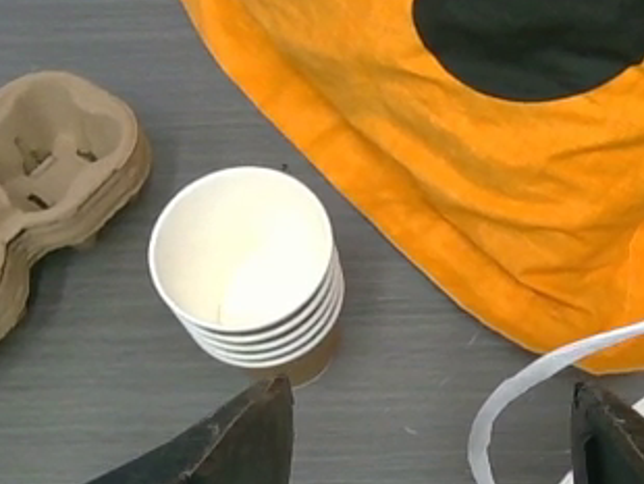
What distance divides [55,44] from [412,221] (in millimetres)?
316

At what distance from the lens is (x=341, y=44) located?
51.3 cm

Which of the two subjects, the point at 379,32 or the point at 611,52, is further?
the point at 379,32

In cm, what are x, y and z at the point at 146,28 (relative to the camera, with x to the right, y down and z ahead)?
(-13.3, -16.4, 66.7)

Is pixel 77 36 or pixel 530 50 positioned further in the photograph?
pixel 77 36

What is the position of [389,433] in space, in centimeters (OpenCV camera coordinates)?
(4.2, 11.8, 49.7)

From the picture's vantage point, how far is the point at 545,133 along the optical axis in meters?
0.466

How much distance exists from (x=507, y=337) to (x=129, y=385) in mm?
243

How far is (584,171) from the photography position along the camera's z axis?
0.471m

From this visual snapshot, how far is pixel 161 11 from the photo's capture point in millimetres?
674

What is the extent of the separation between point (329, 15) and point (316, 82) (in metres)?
0.065

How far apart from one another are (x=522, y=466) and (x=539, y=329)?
0.088 meters

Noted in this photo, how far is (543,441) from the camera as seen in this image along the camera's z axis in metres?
0.483

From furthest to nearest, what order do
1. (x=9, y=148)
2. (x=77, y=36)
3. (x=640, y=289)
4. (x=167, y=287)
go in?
(x=77, y=36)
(x=9, y=148)
(x=640, y=289)
(x=167, y=287)

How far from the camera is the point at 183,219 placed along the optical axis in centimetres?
41.7

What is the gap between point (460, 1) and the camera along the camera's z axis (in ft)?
1.472

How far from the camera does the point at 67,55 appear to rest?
0.663 m

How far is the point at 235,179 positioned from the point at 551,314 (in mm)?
223

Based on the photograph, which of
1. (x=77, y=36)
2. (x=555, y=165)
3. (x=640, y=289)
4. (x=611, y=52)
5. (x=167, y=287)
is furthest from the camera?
(x=77, y=36)

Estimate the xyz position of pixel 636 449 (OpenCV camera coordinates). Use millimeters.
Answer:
(40, 26, 98)

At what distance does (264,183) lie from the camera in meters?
0.420

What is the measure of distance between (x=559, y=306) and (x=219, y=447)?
1.439 ft
